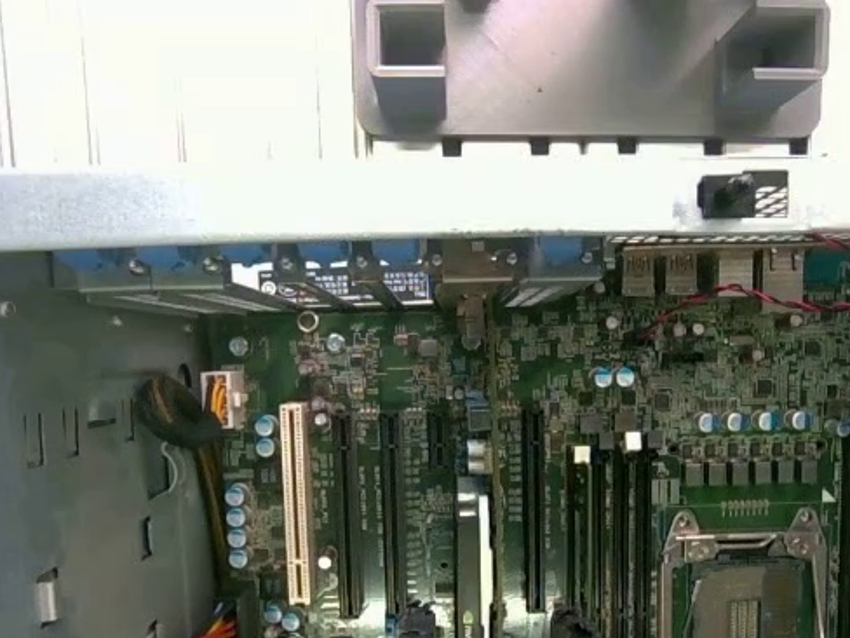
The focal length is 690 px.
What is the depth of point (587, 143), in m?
0.311
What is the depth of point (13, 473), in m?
0.170
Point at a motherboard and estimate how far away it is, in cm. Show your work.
Position in the image: (620, 448)
Edges: (231, 566), (843, 510)
Size in pixels = sqrt((843 - 231)^2 + (566 - 510)^2) = 615 px
True size ≈ 27.3 cm
Distance from the camera = focal length * true size / size in pixels = 690 * 27.3 / 615 = 30.6 cm
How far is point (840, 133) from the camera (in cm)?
31.2
